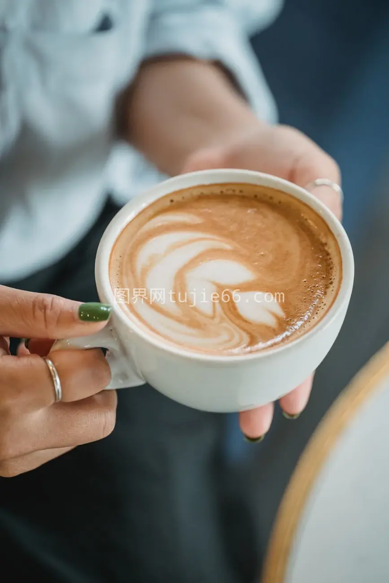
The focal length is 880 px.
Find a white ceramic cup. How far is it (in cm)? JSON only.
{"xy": [204, 367], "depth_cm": 33.0}
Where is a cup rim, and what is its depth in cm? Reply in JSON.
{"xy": [208, 180], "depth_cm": 40.7}
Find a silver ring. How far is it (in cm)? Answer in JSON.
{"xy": [54, 379], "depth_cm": 35.1}
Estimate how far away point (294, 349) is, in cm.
33.2
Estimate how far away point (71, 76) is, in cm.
49.1
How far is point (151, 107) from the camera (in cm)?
55.2
